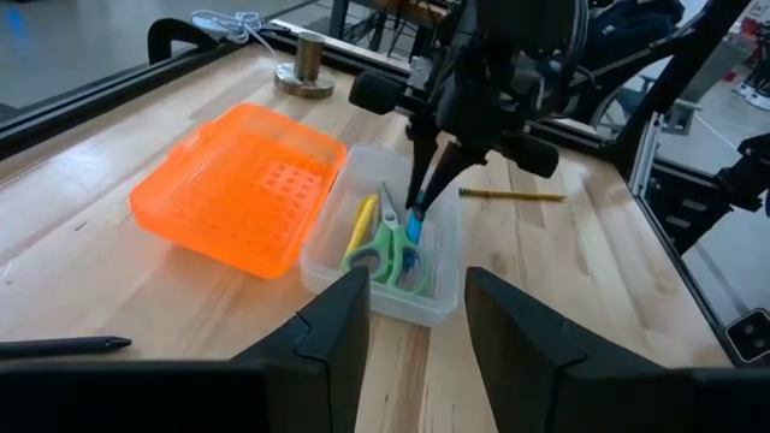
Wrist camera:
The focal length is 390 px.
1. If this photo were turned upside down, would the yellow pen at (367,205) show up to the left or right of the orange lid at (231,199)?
left
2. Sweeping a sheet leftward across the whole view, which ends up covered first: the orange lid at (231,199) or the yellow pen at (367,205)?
the yellow pen
